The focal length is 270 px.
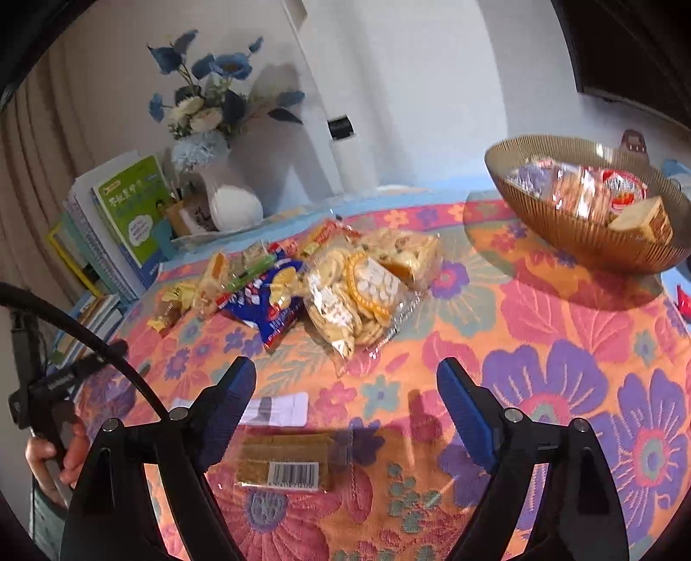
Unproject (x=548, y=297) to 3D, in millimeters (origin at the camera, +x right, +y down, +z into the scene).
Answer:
(157, 7, 159)

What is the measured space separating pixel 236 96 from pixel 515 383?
18.58 inches

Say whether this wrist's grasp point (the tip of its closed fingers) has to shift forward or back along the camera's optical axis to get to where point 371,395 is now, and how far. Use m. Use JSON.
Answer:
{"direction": "forward", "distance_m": 0.029}

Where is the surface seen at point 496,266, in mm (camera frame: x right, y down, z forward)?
(133, -19, 204)

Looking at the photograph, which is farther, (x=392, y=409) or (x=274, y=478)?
(x=392, y=409)

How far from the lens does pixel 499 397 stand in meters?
0.12

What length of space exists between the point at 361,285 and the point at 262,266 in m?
0.10

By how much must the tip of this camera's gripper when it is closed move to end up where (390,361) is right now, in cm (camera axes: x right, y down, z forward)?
(3.1, 1.3, 4.5)

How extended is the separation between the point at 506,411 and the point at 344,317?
0.392 ft

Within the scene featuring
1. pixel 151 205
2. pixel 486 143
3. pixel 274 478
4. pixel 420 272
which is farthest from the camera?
pixel 151 205

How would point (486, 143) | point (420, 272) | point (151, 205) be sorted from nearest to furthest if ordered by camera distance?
1. point (420, 272)
2. point (486, 143)
3. point (151, 205)

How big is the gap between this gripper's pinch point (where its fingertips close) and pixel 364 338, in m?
0.05

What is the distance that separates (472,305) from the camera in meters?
0.18

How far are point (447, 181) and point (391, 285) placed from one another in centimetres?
30.7

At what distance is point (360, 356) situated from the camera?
0.609ft

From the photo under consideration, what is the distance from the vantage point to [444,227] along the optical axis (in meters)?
0.27

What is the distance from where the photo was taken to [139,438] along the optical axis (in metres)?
0.06

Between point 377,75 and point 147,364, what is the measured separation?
0.51 m

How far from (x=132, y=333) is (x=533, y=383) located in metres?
0.49

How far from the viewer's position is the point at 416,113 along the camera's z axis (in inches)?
13.22

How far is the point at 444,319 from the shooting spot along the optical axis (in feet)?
0.61

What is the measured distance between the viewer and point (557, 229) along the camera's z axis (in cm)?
14.3

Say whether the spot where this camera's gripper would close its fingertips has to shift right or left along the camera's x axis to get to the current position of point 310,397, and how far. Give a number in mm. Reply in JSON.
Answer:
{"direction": "left", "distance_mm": 24}

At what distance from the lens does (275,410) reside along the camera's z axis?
0.529 ft

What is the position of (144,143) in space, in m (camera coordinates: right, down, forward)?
(-0.465, -0.339, 0.416)

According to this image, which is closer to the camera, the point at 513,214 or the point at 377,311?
the point at 377,311
